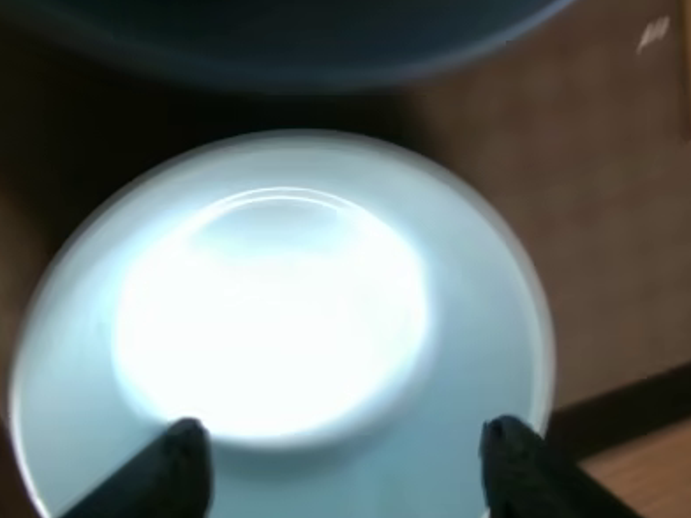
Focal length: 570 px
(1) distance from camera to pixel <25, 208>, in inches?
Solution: 5.9 inches
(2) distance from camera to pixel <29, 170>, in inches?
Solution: 5.8 inches
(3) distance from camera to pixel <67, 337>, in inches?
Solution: 4.9 inches
